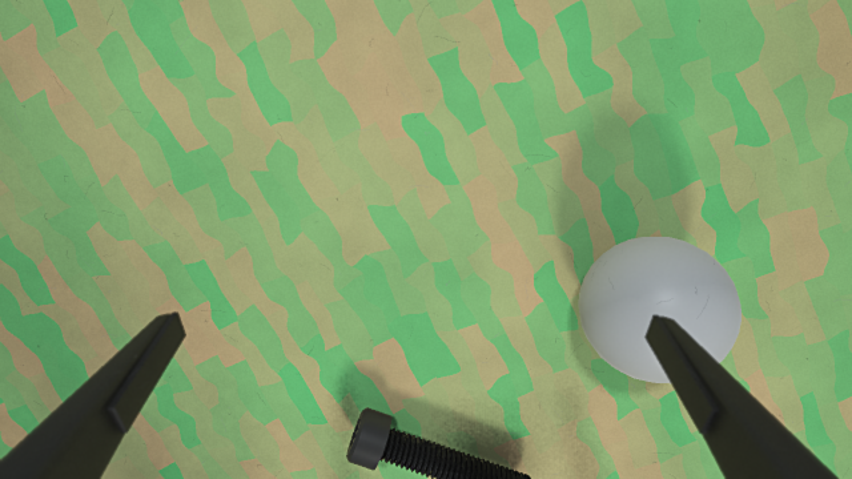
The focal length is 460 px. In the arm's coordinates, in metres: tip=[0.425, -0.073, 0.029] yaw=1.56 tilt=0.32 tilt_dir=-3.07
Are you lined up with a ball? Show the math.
Ball: at (662, 290)
Spot straight below the gripper: (425, 218)
Gap right in the picture: about 0.082 m
Gap up in the picture: about -0.013 m
Picture right, in the arm's axes = (cos(yaw), sin(yaw)) = (cos(1.56), sin(1.56)) = (0.011, 1.000)
Picture up, in the arm's axes = (-sin(yaw), cos(yaw)) = (-1.000, 0.011)
Move = gap right * picture right + gap up * picture up = 0.082 * (0.011, 1.000) + (-0.013) * (-1.000, 0.011) = (0.014, 0.082) m
New position = tip + move = (0.425, -0.073) + (0.014, 0.082) = (0.439, 0.009) m
Length of the move = sqrt(0.014^2 + 0.082^2) = 0.083 m
Lined up (within 0.02 m)? 0.083 >= 0.02, so no
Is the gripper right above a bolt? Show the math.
Bolt: at (416, 453)
Spot straight below the gripper: (425, 218)
Gap right in the picture: about -0.003 m
Gap up in the picture: about -0.107 m
Picture right, in the arm's axes = (cos(yaw), sin(yaw)) = (cos(1.56), sin(1.56)) = (0.011, 1.000)
Picture up, in the arm's axes = (-sin(yaw), cos(yaw)) = (-1.000, 0.011)
Move = gap right * picture right + gap up * picture up = -0.003 * (0.011, 1.000) + (-0.107) * (-1.000, 0.011) = (0.107, -0.004) m
New position = tip + move = (0.425, -0.073) + (0.107, -0.004) = (0.532, -0.077) m
Length of the move = sqrt(0.107^2 + (-0.004)^2) = 0.107 m
Lined up (within 0.02 m)? 0.107 >= 0.02, so no
